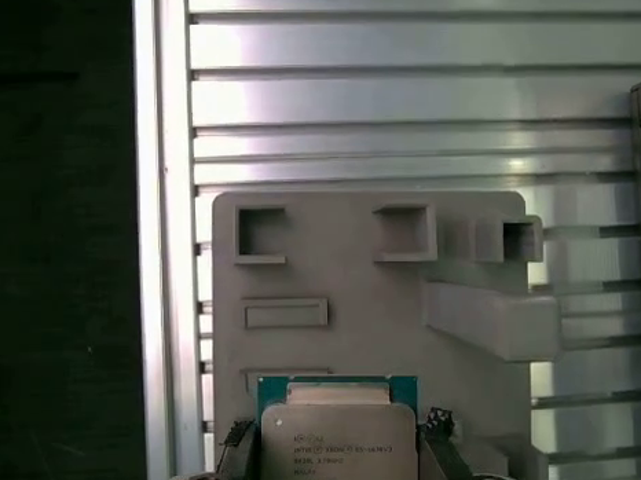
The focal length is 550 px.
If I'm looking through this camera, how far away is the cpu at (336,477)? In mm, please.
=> 150
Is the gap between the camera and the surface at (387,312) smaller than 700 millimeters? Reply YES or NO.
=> YES
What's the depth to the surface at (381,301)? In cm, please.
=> 37.2
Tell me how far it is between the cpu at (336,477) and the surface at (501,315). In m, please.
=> 0.120
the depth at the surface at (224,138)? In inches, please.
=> 14.6
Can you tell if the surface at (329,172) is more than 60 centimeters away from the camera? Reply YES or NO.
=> NO
